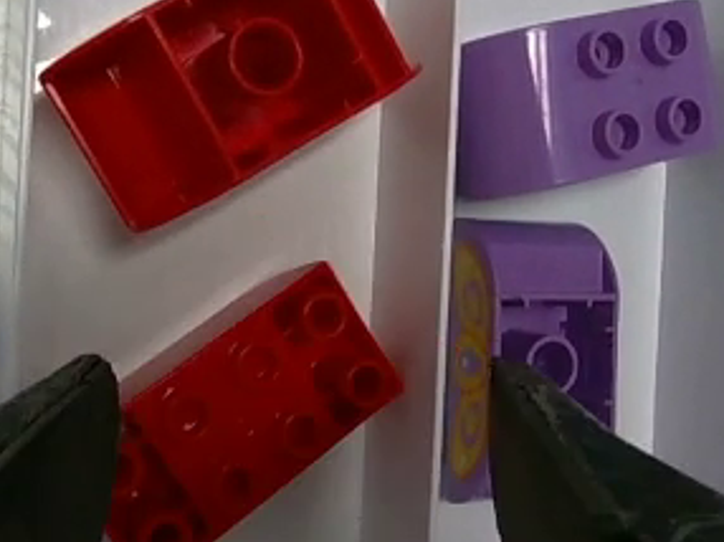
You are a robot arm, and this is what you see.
Could you tell me how long the purple brick at (603, 94) is in the real world? 0.054 meters.
Is the breadth of the purple brick at (603, 94) smaller than 0.02 meters? Return a boolean. False
distance camera the purple brick at (603, 94) 0.196 meters.
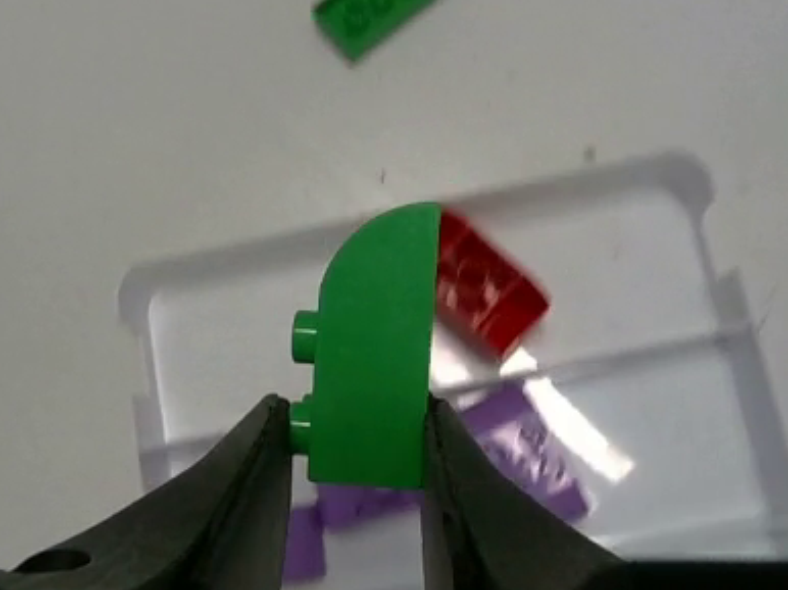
Could you tell me how long the green lego at (358, 427) is in the real world? 0.045 meters.
Is the breadth of the green lego at (358, 427) smaller than 0.036 meters? Return a boolean. True
distance camera the green lego at (358, 427) 0.136 meters.
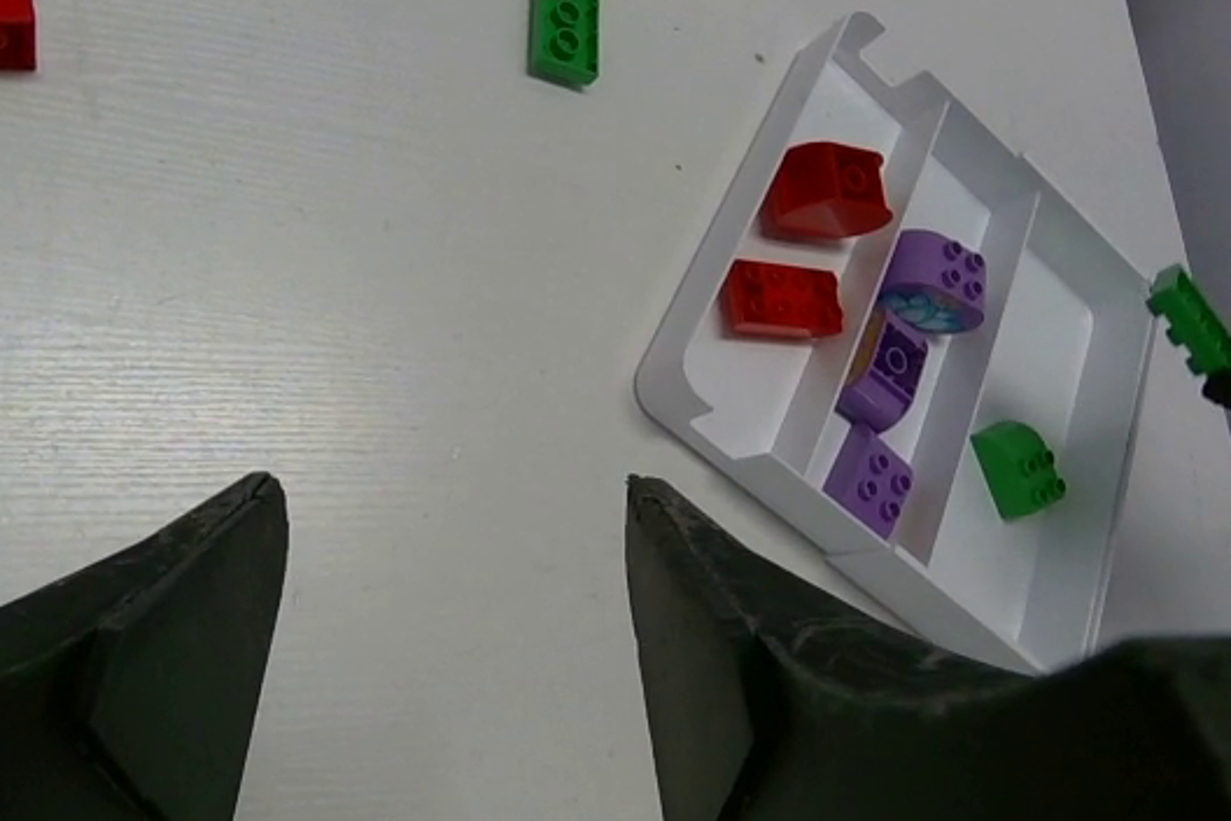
distance camera the purple brick at (868, 479) 0.427 meters.
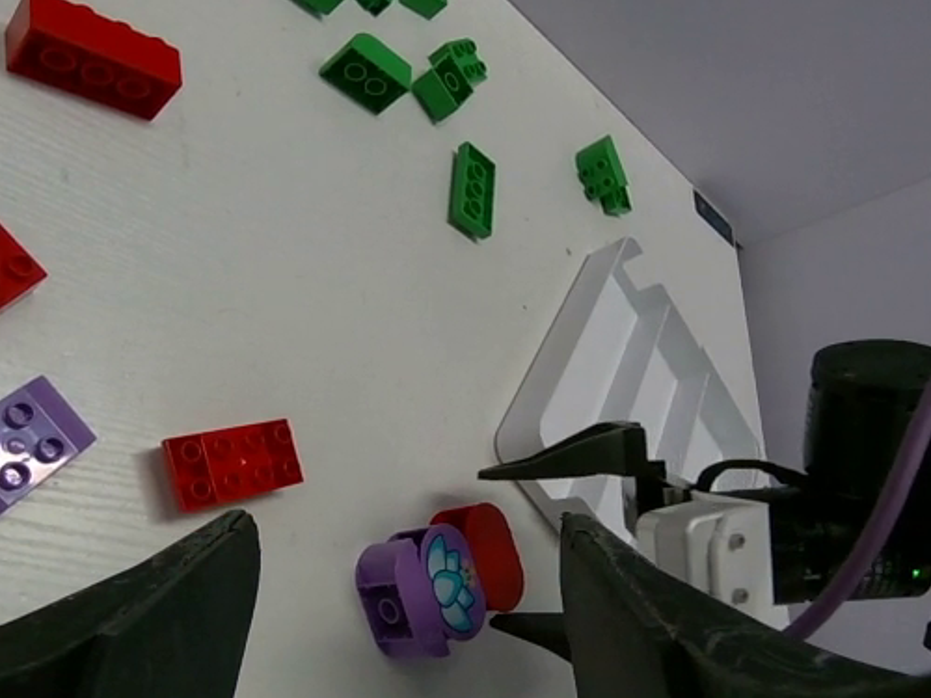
distance camera the white tray at (619, 356) 0.629 meters.
